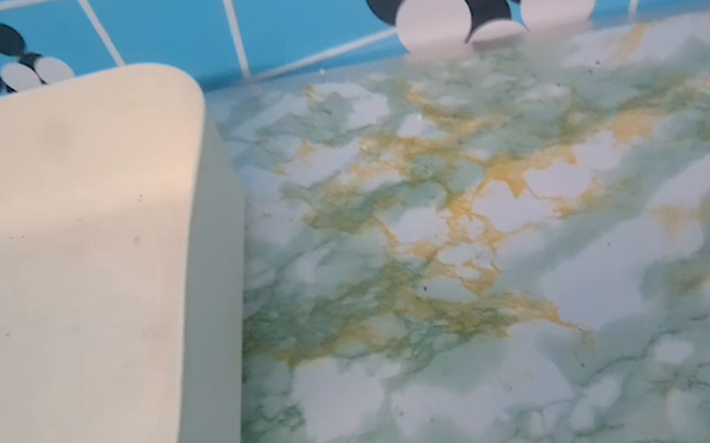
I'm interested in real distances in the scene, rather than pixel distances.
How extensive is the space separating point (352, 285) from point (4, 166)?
0.24 m

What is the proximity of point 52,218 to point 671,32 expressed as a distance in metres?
0.41

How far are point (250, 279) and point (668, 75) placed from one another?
281 mm

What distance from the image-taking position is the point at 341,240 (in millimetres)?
339

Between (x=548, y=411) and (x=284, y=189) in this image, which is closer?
(x=548, y=411)

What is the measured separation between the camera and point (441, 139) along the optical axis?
1.224 ft

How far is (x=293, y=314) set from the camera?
1.035 ft

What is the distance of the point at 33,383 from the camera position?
0.32 meters

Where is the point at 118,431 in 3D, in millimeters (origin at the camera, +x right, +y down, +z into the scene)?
(-108, 93, 297)

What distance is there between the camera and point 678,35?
38.5 cm

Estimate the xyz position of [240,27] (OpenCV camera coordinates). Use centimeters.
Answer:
(-7.2, -12.0, 42.1)

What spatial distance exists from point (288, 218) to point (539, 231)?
143 millimetres

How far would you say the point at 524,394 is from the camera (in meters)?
0.26

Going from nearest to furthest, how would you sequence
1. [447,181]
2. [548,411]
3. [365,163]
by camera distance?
[548,411], [447,181], [365,163]

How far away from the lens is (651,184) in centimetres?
31.3

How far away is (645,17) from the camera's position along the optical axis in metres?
0.40

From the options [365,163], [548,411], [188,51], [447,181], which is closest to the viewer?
[548,411]

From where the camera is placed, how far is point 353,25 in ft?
1.38

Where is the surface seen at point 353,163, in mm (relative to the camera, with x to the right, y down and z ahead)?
(3, -33, 376)

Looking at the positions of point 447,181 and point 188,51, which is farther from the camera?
point 188,51

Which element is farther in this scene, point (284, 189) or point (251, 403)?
point (284, 189)

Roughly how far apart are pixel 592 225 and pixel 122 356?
250 mm

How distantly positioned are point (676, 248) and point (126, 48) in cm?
36.3
